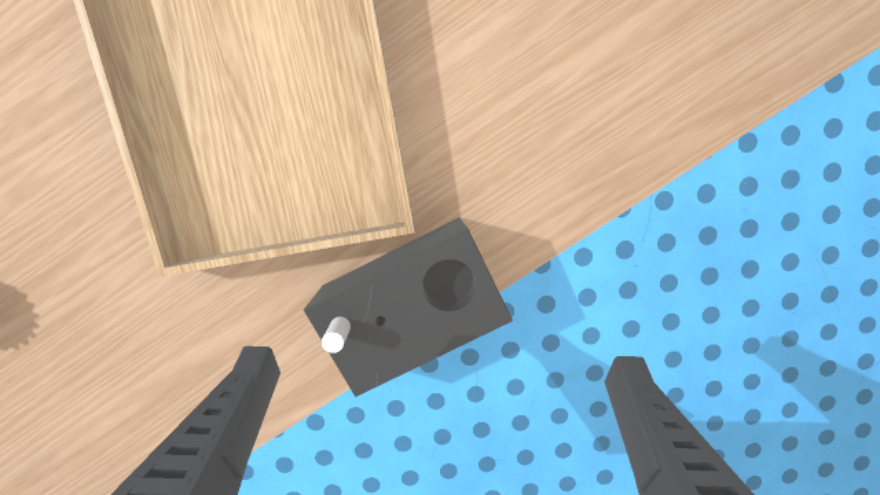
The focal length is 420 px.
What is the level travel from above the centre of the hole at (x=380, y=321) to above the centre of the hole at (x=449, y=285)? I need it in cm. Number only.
3.4

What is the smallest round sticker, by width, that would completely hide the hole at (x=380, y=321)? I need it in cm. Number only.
0.5

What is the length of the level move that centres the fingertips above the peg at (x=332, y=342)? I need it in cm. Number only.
4.2

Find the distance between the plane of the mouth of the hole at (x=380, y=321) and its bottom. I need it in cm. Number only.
0.7

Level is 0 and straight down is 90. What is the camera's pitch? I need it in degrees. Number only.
79

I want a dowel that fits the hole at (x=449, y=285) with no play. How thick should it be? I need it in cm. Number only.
2.4

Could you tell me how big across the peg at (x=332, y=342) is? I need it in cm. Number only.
0.9

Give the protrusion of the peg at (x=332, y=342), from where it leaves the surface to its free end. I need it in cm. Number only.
1.8

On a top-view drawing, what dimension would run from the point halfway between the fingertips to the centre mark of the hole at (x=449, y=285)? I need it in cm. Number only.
1.1

